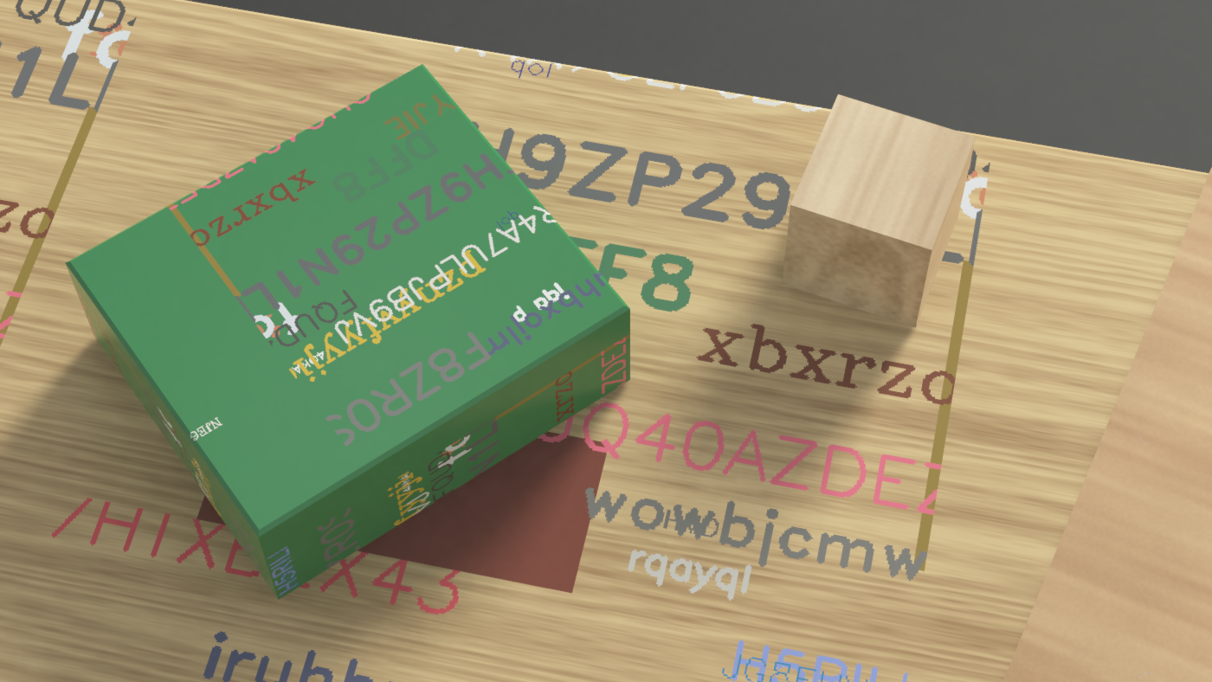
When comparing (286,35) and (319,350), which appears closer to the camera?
(319,350)

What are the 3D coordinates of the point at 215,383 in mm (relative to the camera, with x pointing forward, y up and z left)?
(415, -8, 72)

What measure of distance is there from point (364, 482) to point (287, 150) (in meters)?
0.07

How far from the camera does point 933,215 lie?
1.420 ft

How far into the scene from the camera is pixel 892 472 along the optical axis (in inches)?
17.19

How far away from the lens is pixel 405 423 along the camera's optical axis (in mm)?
411

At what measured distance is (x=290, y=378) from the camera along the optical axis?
0.42 metres

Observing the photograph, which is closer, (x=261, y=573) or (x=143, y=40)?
(x=261, y=573)

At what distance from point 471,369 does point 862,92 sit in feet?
3.87

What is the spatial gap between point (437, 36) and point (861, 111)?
1171 millimetres

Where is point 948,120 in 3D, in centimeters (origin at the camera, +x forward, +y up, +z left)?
(155.0, 15.2, -23.6)

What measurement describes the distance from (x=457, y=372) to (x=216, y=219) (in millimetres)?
59

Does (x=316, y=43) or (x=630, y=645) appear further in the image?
(x=316, y=43)

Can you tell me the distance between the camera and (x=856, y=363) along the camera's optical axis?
449mm

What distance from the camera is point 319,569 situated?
0.42 m

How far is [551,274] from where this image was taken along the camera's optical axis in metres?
0.43

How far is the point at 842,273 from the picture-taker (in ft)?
1.47
